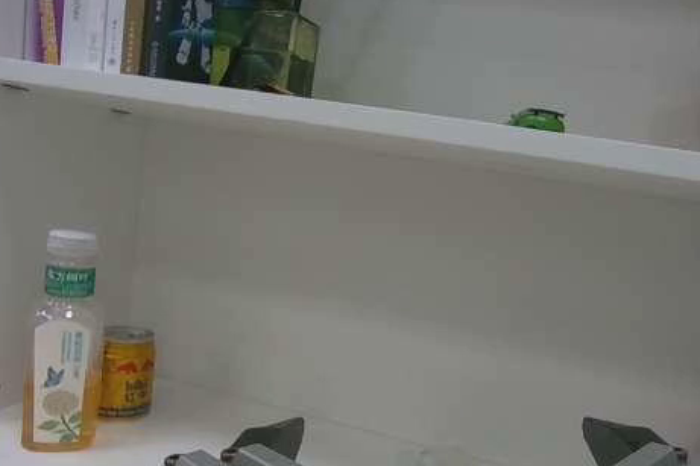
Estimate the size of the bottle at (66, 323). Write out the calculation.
Real span: about 20.3 cm
Edges: (59, 449), (72, 231)
Apparent span = sqrt((72 - 59)^2 + (449 - 231)^2) = 218 px
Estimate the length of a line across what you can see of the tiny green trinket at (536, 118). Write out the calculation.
Real span: about 4.0 cm
Edges: (513, 115), (564, 123)
Apparent span = sqrt((564 - 513)^2 + (123 - 115)^2) = 52 px
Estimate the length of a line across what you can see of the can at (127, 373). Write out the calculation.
Real span: about 9.6 cm
Edges: (124, 416), (131, 327)
Apparent span = sqrt((131 - 124)^2 + (416 - 327)^2) = 89 px
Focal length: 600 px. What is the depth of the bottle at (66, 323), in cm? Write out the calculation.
Depth = focal length * real span / apparent span = 600 * 20.3 / 218 = 55.9 cm
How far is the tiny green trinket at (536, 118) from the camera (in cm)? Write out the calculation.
Depth = focal length * real span / apparent span = 600 * 4.0 / 52 = 46.2 cm
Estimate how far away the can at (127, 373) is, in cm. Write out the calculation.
Depth = focal length * real span / apparent span = 600 * 9.6 / 89 = 64.7 cm
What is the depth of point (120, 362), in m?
0.62
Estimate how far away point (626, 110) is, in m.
0.60
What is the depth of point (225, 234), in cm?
73.3
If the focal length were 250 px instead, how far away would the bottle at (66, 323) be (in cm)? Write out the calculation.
Depth = focal length * real span / apparent span = 250 * 20.3 / 218 = 23.3 cm
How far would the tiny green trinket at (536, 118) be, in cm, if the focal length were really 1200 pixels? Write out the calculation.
Depth = focal length * real span / apparent span = 1200 * 4.0 / 52 = 92.3 cm
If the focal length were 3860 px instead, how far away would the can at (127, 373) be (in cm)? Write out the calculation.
Depth = focal length * real span / apparent span = 3860 * 9.6 / 89 = 416.4 cm
